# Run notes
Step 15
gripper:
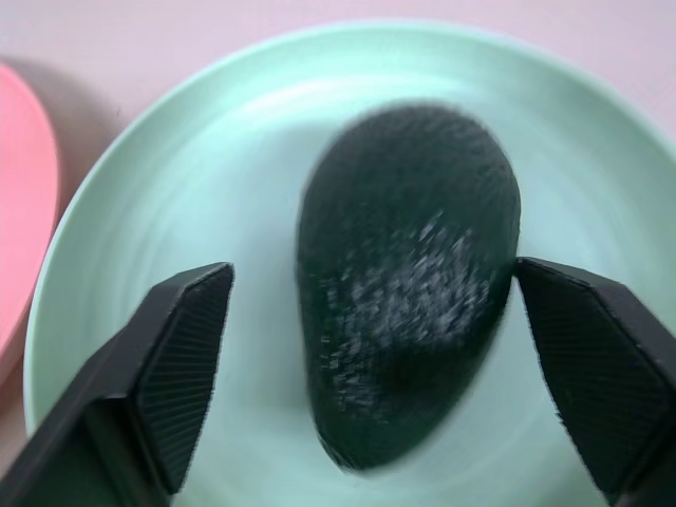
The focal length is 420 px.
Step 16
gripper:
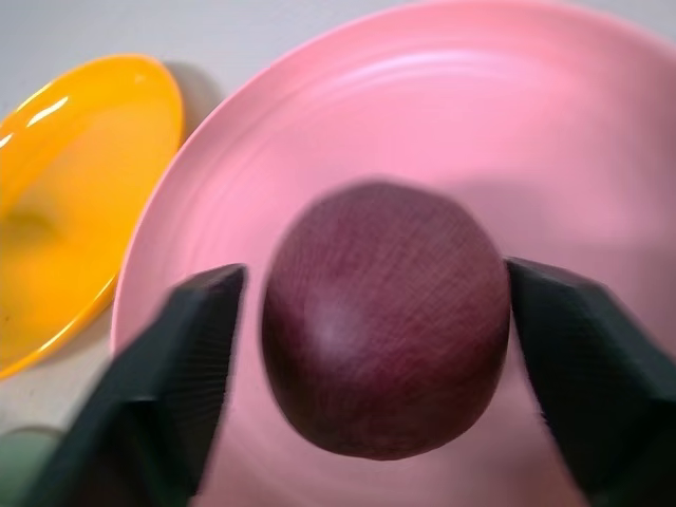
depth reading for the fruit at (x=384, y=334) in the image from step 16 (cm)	7.3
